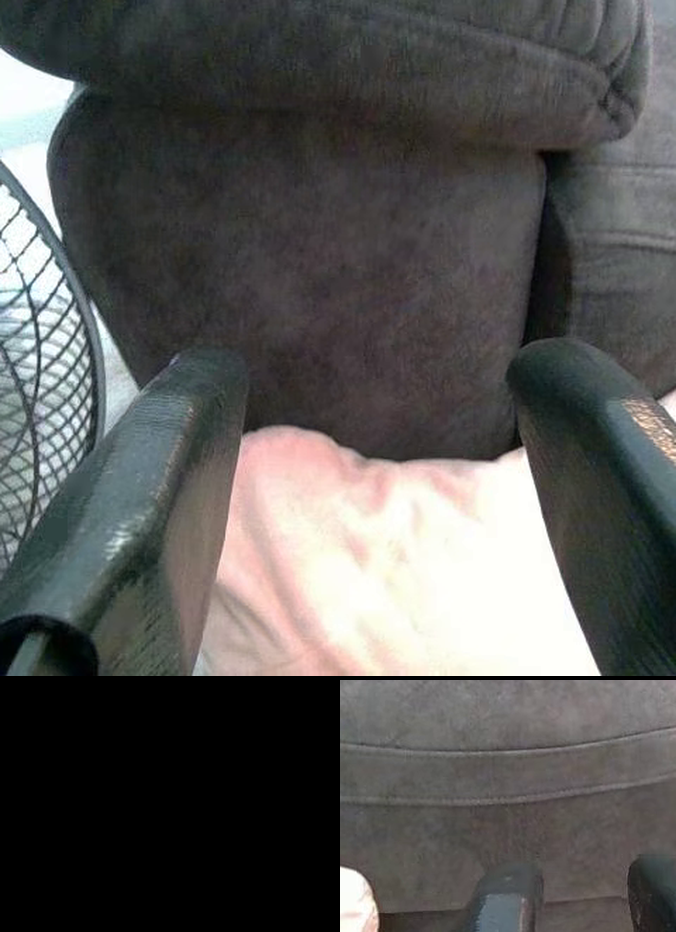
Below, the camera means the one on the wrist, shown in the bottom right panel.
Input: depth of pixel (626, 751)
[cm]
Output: 39.9
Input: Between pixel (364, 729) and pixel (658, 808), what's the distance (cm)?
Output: 25.3
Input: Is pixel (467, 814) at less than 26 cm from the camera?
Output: no
